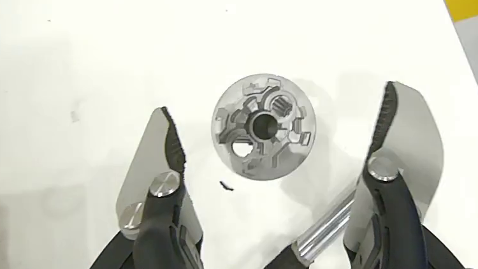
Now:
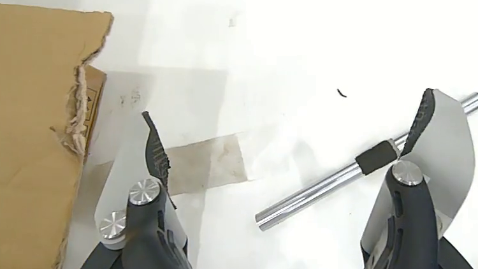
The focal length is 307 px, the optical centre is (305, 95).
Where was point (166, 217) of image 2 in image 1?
on the gripper
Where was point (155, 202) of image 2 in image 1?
on the gripper
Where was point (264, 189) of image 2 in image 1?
out of view
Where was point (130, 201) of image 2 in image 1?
on the gripper
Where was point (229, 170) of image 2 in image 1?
out of view
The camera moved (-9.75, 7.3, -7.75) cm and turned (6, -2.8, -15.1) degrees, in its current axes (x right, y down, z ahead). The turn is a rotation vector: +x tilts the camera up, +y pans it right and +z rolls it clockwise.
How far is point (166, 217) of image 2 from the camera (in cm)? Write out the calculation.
Match in image 1: it moves with the camera, so can't triangulate
Depth by eye ~ 8.0 cm
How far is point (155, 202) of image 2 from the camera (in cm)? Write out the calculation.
Match in image 1: it moves with the camera, so can't triangulate
Depth by eye ~ 8.2 cm
